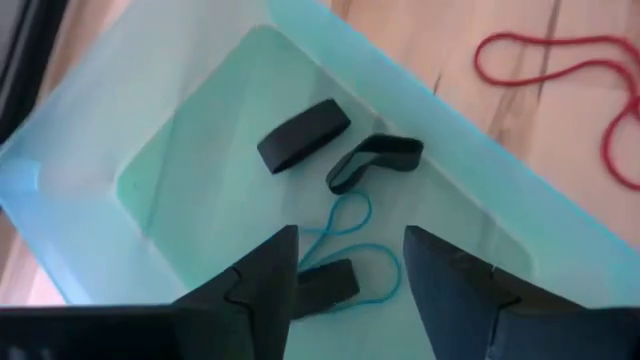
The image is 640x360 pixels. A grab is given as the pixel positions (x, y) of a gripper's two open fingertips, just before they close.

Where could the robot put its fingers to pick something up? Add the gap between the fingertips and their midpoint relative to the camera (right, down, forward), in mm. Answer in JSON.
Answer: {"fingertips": [[289, 111], [323, 167]], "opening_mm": 42, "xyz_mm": [-10, -27, 200]}

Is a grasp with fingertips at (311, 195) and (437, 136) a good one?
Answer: Yes

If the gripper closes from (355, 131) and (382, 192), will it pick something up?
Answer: Yes

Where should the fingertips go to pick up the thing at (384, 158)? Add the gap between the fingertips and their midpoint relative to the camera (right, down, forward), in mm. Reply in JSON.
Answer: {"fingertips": [[358, 128], [381, 192]], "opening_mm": 40, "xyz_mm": [28, -13, 190]}

